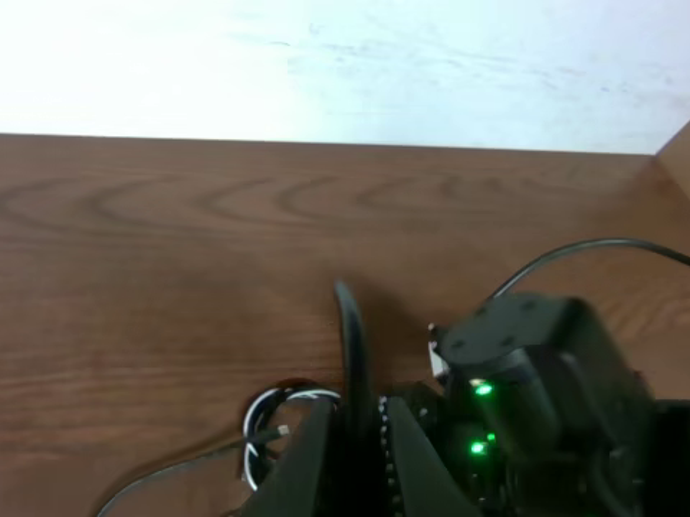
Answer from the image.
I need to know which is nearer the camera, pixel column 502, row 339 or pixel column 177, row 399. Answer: Pixel column 502, row 339 sits closer.
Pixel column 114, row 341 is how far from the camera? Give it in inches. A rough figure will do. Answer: It's about 16 inches away.
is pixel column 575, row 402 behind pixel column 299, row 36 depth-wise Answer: no
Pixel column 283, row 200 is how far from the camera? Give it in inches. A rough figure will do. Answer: Roughly 22 inches.
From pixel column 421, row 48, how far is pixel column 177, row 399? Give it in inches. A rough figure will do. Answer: It comes to 19 inches.
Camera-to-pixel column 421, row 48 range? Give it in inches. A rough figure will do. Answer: Around 22 inches.
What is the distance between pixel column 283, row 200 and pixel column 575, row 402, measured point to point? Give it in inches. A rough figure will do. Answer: The distance is about 17 inches.
